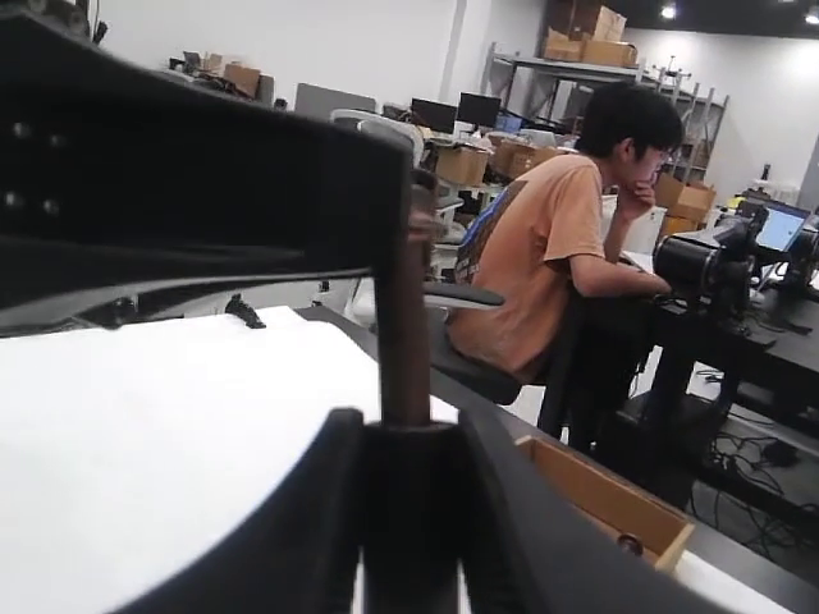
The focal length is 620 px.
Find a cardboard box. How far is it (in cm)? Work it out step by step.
Position in the image: (686, 201)
Opposite edges: (677, 217), (686, 186)
Size in the image = sqrt((686 - 677)^2 + (217 - 186)^2) = 32 px
Actual size ≈ 25.8 cm
Distance = focal length * actual size / size in the image = 620 * 25.8 / 32 = 499.9 cm
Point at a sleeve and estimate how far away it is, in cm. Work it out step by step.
Position in the image: (572, 229)
Opposite edges: (552, 215), (601, 213)
Size in the image = sqrt((601 - 552)^2 + (215 - 213)^2) = 49 px
Actual size ≈ 11.3 cm
Distance = focal length * actual size / size in the image = 620 * 11.3 / 49 = 143.0 cm
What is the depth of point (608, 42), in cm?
567.7
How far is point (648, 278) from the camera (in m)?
1.39
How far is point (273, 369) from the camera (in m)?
0.73
